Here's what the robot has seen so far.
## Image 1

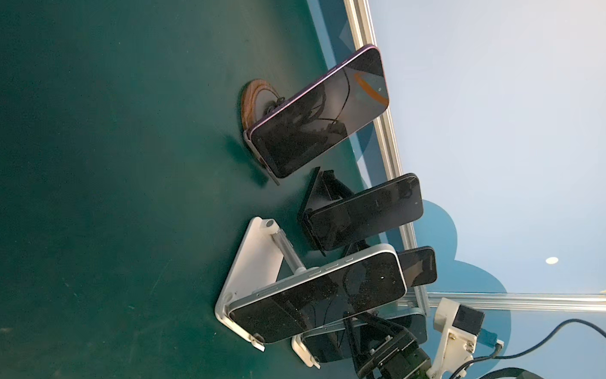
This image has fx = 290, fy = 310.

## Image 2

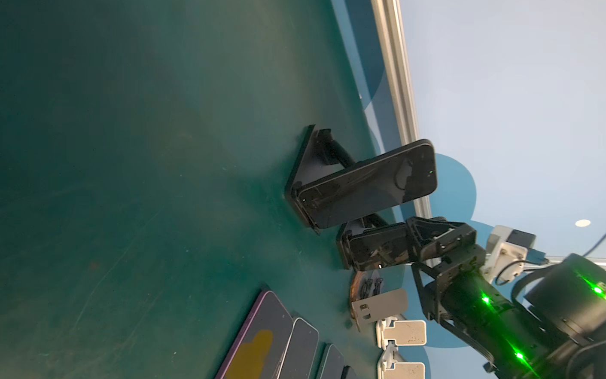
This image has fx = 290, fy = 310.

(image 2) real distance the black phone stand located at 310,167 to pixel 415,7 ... 264 mm.
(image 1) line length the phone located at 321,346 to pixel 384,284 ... 163 mm.
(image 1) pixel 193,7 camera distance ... 268 mm.
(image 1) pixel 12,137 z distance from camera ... 147 mm.
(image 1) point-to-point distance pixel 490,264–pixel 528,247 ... 97 mm.
